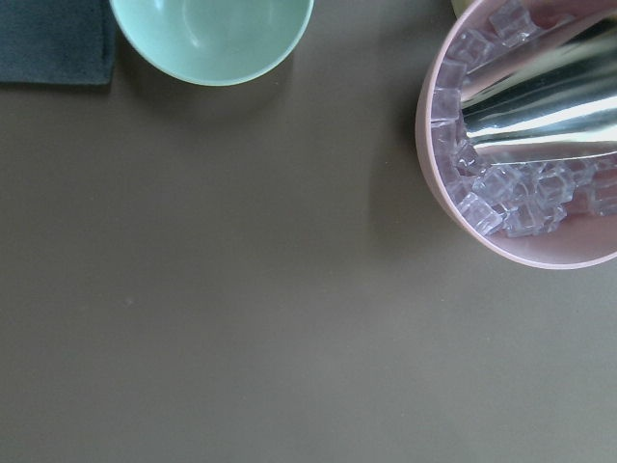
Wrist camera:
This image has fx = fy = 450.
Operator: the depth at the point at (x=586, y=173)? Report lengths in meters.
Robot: Estimated at 0.351 m.
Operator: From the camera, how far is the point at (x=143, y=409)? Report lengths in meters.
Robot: Looks like 0.381 m.
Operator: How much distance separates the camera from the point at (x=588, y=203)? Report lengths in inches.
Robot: Estimated at 14.0 in.
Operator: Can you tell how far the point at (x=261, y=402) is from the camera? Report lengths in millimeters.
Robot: Maybe 396 mm.
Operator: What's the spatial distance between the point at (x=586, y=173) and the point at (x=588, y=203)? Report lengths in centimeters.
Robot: Straight line: 2.4 cm.
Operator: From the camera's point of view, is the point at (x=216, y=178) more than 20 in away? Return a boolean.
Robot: false
